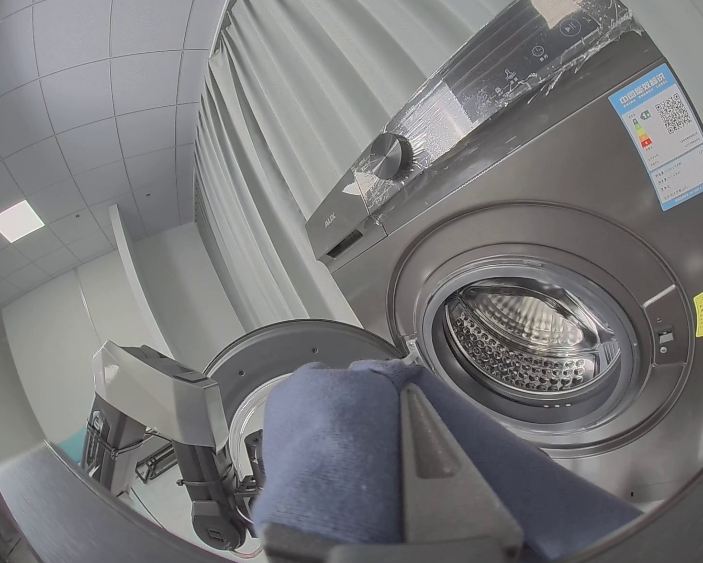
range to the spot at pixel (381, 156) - 28.6 cm
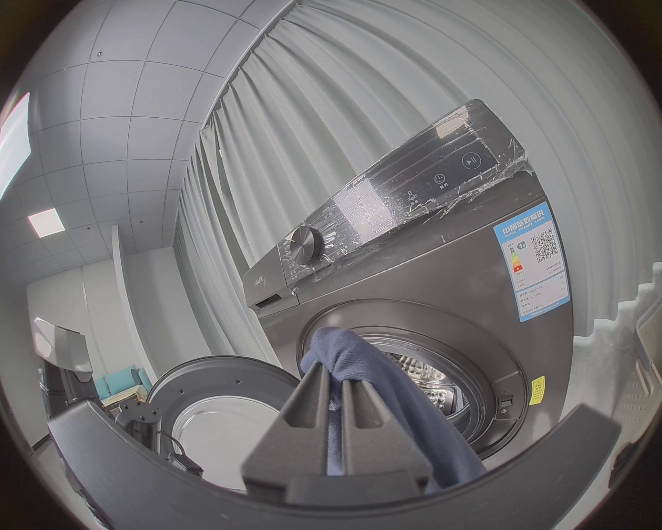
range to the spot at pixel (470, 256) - 15.7 cm
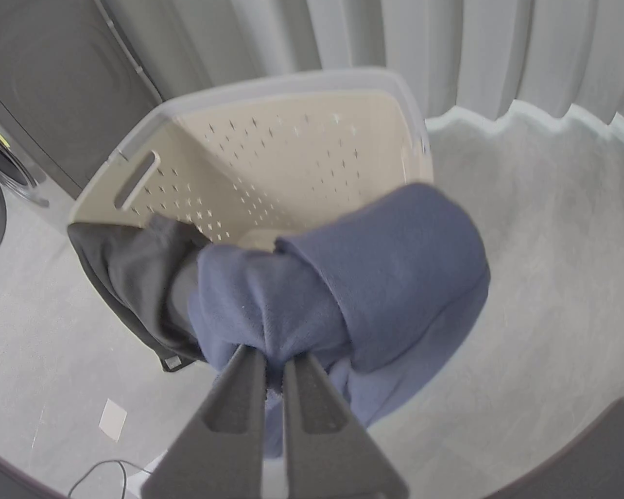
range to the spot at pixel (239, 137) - 35.7 cm
